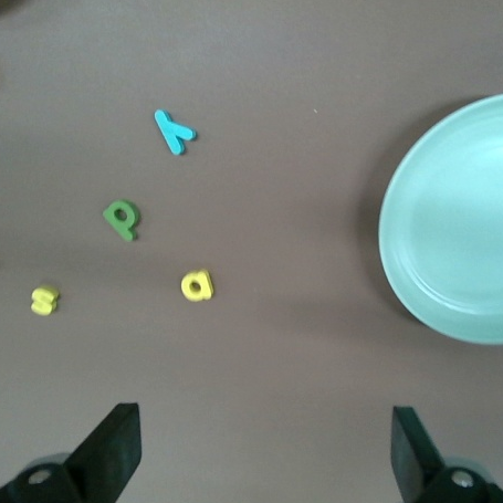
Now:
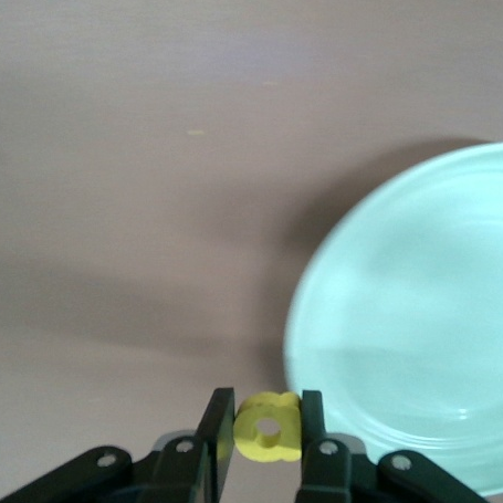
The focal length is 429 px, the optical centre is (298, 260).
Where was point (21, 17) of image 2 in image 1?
[218, 58]
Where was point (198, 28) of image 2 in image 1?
[314, 51]
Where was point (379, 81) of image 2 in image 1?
[423, 67]
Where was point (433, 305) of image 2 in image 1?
[471, 209]
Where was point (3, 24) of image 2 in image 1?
[209, 64]
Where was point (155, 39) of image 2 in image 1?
[290, 60]
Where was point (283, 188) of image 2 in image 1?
[368, 140]
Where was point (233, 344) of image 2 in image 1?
[341, 246]
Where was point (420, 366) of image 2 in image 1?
[466, 253]
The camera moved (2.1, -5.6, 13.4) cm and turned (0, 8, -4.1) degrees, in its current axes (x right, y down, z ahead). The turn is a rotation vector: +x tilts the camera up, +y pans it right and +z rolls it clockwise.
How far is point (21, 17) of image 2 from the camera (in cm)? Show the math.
In image 1: (218, 58)
Lens distortion: small
With the camera's turn undone = (218, 58) rotated by (0, -8, 4.1) degrees = (169, 43)
Parallax in x = 169 - 21 = 148 px
Pixels from centre = 169 - 298 = -129 px
Depth = (focal length · move right - pixels from centre · move ahead) / parallax = (429 · 2.1 - (-129) · 13.4) / 148 = (900.9 - (-1728.6)) / 148 = 2629.5 / 148 = 17.8 cm
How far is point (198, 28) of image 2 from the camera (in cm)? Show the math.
In image 1: (314, 51)
Lens distortion: small
With the camera's turn undone = (314, 51) rotated by (0, -8, 4.1) degrees = (269, 50)
Parallax in x = 269 - 198 = 71 px
Pixels from centre = 269 - 298 = -29 px
Depth = (focal length · move right - pixels from centre · move ahead) / parallax = (429 · 2.1 - (-29) · 13.4) / 71 = (900.9 - (-388.6)) / 71 = 1289.5 / 71 = 18.2 cm
